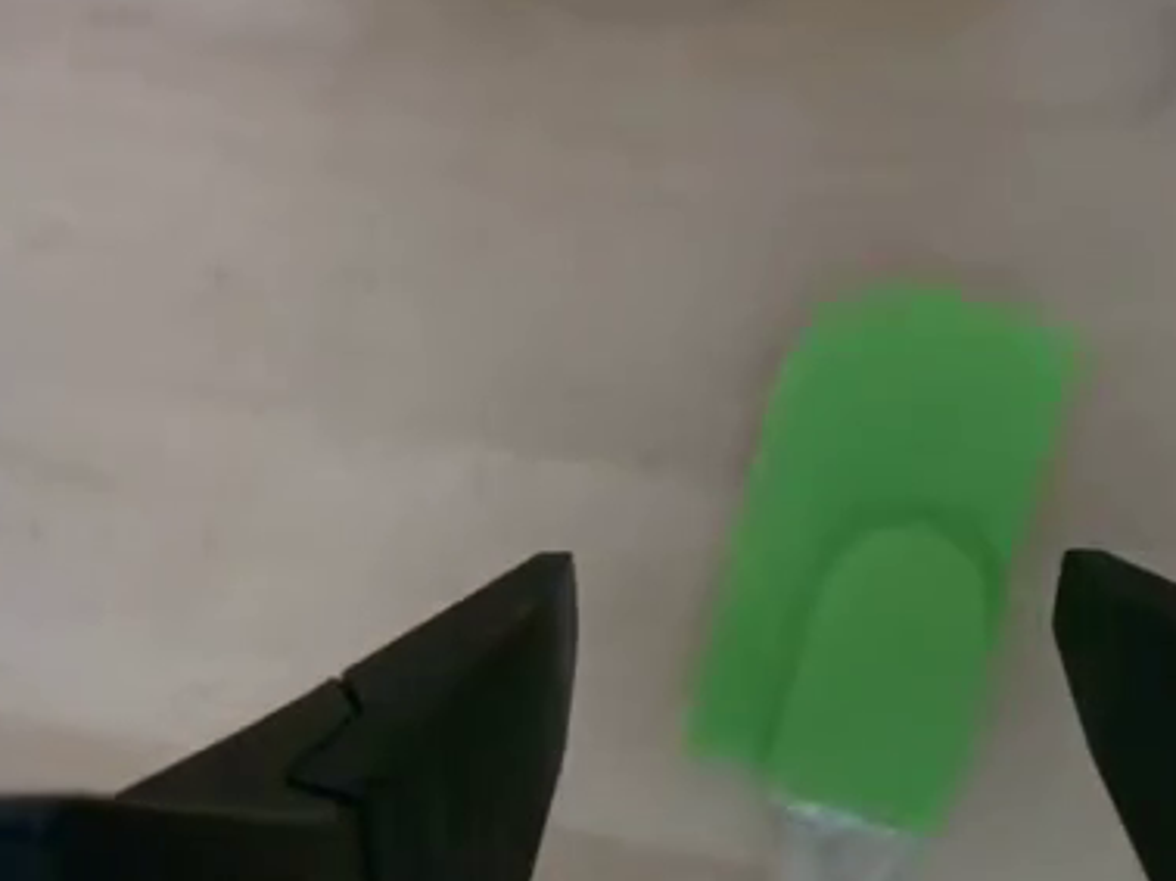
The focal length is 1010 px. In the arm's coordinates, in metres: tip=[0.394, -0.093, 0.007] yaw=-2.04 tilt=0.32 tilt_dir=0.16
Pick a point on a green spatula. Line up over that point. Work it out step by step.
Green spatula: at (878, 577)
Spot straight below the gripper: (823, 562)
Gap right in the image: about 0.006 m
Gap up in the image: about -0.001 m
Image right, in the arm's axes = (cos(yaw), sin(yaw)) = (cos(-2.04), sin(-2.04)) = (-0.452, -0.892)
Image up, in the arm's axes = (-sin(yaw), cos(yaw)) = (0.892, -0.452)
Move = gap right * image right + gap up * image up = 0.006 * (-0.452, -0.892) + (-0.001) * (0.892, -0.452) = (-0.004, -0.005) m
Goal = tip + move = (0.394, -0.093) + (-0.004, -0.005) = (0.390, -0.098) m
Length of the move = sqrt((-0.004)^2 + (-0.005)^2) = 0.006 m
Lined up before moving (within 0.02 m)? 0.006 < 0.02, so yes
